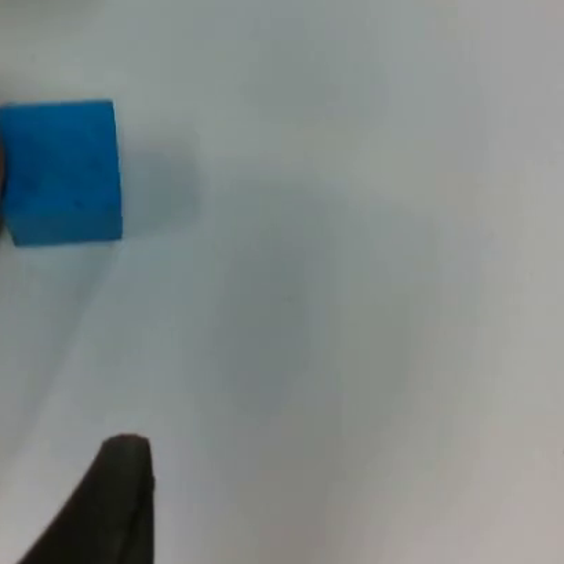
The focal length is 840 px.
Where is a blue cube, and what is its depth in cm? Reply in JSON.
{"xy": [62, 174], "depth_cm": 34.7}
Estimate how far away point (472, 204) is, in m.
0.409
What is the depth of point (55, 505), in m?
0.353
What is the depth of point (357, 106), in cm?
42.2
